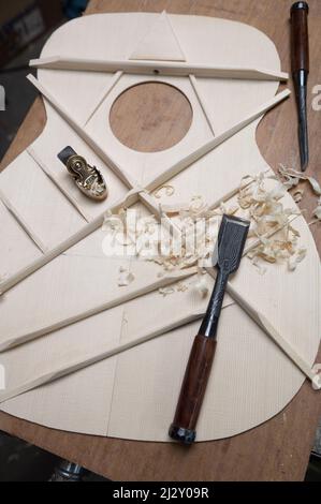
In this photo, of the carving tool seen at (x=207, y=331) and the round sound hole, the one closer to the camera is the carving tool.
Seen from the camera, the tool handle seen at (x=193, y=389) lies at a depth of 28.0 inches.
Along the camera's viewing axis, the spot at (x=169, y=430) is 28.5 inches out.
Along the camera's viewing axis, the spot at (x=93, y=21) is 36.4 inches out.
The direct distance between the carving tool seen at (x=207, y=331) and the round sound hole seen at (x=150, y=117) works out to 12.1 inches.
